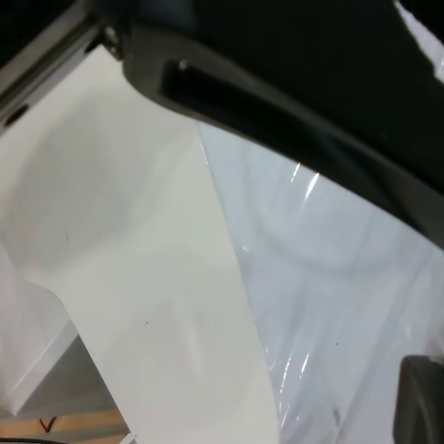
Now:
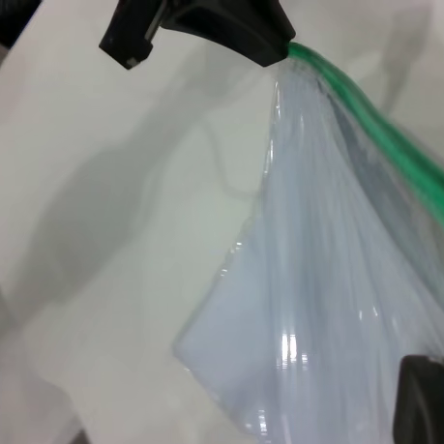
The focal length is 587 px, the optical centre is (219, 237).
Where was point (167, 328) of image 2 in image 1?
[161, 225]
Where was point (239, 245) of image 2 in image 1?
hidden
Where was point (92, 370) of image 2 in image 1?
[81, 273]
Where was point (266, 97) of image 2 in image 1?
out of view
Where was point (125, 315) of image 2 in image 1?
[113, 212]
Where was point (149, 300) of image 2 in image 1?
[139, 195]
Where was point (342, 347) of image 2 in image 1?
[363, 241]
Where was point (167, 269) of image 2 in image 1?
[158, 159]
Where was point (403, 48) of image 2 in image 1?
out of view
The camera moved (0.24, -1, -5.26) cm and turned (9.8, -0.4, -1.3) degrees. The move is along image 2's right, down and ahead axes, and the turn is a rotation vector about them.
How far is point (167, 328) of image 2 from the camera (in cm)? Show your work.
Match in image 1: (161, 225)
Lens distortion: small
With the camera's turn undone = (161, 225) rotated by (-9.8, 0.4, 1.3) degrees = (164, 325)
Parallax in x = 164 - 167 = -3 px, too small to triangulate
Depth: about 44.7 cm
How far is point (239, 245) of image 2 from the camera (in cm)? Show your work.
Match in image 1: hidden, so can't triangulate
Depth: about 42.4 cm
